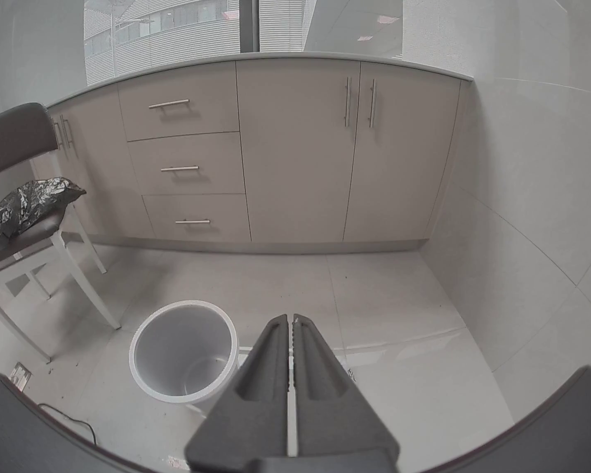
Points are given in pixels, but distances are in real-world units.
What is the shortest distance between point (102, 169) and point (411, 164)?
1207 mm

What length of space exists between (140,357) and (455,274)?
1011 millimetres

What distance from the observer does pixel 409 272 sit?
2.895ft

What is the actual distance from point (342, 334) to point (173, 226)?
77.0 centimetres

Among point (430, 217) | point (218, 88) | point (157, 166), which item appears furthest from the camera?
point (430, 217)

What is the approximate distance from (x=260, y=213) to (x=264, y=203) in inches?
1.80

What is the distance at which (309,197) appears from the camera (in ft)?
2.473

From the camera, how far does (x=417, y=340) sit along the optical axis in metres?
0.624

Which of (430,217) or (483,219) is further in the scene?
(430,217)

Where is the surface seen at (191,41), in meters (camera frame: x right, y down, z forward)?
(-0.499, -0.911, 0.688)

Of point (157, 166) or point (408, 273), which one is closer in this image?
point (157, 166)

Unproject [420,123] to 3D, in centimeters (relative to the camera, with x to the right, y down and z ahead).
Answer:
(41.3, -35.2, 56.9)

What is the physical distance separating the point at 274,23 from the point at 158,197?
3.059 ft

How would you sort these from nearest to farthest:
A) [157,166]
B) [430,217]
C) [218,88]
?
[218,88], [157,166], [430,217]

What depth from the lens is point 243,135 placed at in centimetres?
61.4

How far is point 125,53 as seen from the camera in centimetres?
66.9

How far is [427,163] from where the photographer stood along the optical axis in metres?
0.658

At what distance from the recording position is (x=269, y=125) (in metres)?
0.598

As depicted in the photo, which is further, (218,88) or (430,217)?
(430,217)

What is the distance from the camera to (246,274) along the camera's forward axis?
882 millimetres

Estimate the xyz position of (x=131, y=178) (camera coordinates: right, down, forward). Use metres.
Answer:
(-0.650, -0.208, 0.684)

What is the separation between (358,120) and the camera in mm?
582

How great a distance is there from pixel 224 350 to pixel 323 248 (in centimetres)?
58.9
